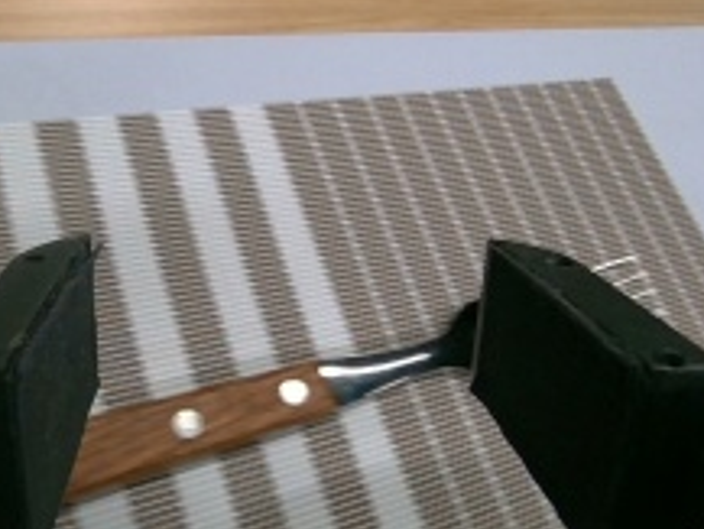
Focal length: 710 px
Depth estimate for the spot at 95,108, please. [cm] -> 18.5cm.
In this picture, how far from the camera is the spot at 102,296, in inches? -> 6.5in.
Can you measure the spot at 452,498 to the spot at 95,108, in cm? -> 13.9cm.
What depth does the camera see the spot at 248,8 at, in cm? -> 25.5cm.
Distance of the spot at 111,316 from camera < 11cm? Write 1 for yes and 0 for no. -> 0
